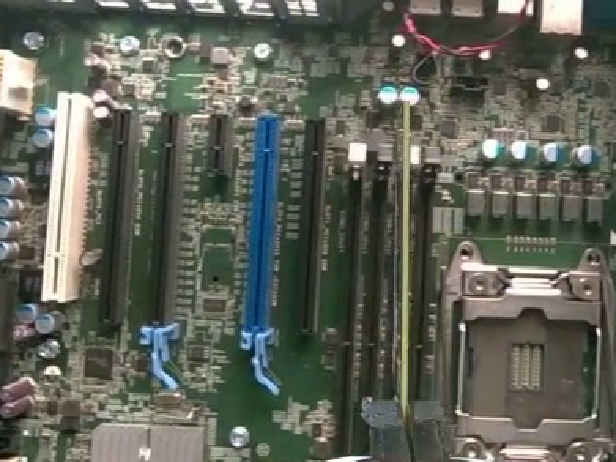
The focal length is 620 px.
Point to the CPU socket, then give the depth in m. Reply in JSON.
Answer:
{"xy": [530, 352], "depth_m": 0.263}

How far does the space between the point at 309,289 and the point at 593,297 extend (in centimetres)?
12.1

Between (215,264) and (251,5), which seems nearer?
(251,5)

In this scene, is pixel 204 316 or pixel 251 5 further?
pixel 204 316

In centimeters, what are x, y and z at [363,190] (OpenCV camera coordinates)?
(2.4, -1.8, 26.6)

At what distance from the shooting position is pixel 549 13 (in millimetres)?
233

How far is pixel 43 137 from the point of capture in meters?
0.271

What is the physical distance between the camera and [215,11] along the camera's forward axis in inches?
10.36

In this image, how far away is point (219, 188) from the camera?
27.4 centimetres

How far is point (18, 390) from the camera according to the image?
27.4 cm

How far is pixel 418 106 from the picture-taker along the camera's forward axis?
0.874 feet

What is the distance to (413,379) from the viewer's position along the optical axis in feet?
0.874

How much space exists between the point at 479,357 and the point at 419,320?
0.098 feet

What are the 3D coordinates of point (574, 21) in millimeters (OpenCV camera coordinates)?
(106, -84, 233)

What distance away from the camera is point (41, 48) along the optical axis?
0.279m

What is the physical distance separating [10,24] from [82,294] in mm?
122

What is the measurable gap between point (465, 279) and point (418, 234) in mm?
28

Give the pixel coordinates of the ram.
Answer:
(405, 256)
